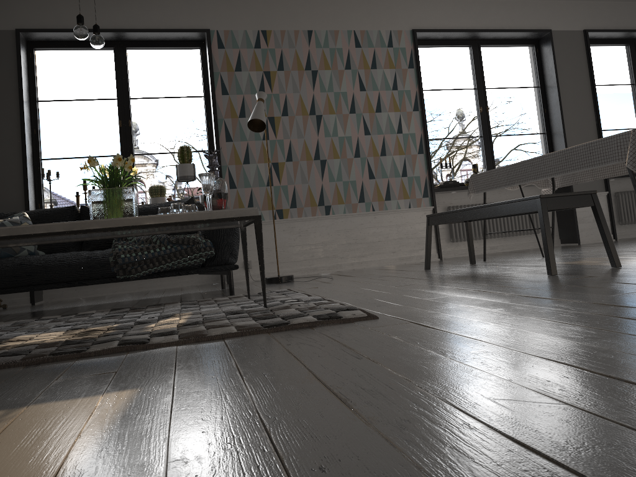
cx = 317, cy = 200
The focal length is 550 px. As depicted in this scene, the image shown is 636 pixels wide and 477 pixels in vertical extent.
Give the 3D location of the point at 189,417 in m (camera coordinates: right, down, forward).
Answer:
(-0.24, 0.40, 1.02)

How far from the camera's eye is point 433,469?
70 centimetres

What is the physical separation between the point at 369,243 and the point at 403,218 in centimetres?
47

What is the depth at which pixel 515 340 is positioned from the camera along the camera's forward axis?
141 cm

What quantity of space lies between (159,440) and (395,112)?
18.1 ft

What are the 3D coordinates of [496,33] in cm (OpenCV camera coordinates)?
(212, -199, 652)

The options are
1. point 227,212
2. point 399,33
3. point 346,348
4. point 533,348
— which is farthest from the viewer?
point 399,33

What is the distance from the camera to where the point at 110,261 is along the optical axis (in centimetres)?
366

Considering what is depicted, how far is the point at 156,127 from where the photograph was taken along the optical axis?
117ft

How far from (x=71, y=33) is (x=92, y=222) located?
364cm

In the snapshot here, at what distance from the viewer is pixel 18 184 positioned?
5139mm

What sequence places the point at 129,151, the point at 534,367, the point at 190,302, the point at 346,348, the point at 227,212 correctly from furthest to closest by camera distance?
1. the point at 129,151
2. the point at 190,302
3. the point at 227,212
4. the point at 346,348
5. the point at 534,367

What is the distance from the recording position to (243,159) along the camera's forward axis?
566 cm

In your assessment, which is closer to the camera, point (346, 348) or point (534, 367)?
point (534, 367)

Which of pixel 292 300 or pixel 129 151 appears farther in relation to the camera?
pixel 129 151

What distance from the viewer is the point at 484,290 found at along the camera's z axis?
265 cm

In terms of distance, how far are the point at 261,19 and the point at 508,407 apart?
18.2 feet

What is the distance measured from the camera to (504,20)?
259 inches

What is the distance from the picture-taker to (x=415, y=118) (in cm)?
617

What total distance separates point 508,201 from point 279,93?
3.08 meters

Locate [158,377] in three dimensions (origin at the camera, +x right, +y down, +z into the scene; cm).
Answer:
(-40, 45, 139)

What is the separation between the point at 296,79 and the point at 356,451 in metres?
5.38

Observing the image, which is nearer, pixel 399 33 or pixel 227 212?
pixel 227 212
